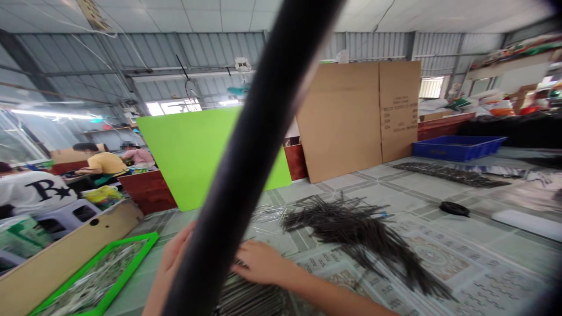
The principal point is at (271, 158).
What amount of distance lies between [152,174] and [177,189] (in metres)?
0.154

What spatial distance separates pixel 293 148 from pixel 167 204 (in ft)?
2.640

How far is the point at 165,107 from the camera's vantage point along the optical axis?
9.906 feet

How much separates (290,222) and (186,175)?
55.0 cm

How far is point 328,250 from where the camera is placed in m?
0.390

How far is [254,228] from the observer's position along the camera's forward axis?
0.516 m

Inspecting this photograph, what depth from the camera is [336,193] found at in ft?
2.215

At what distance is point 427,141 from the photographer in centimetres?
103.7

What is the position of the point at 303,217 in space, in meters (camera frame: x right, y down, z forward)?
(0.119, 0.295, 0.518)

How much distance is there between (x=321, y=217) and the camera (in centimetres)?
50.8

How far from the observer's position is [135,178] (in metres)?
0.657

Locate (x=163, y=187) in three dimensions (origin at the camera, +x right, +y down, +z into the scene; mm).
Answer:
(-555, 198, 706)

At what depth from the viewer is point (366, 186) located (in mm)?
715

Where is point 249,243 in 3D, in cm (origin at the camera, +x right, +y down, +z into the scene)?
(-5.2, 26.7, 32.8)

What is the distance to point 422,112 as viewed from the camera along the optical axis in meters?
4.325

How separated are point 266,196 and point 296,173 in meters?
0.253

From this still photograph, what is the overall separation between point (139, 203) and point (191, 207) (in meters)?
0.262
